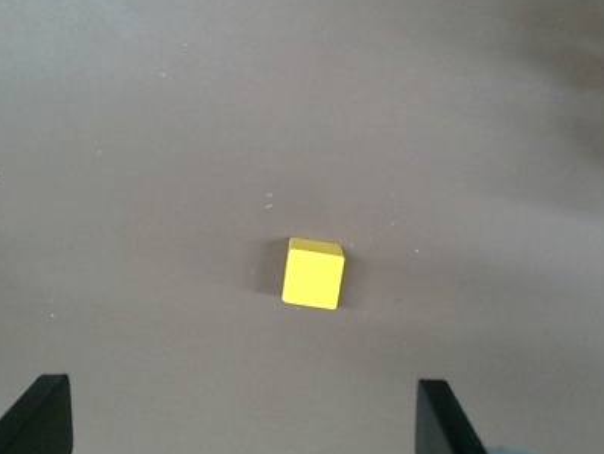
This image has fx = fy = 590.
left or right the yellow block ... right
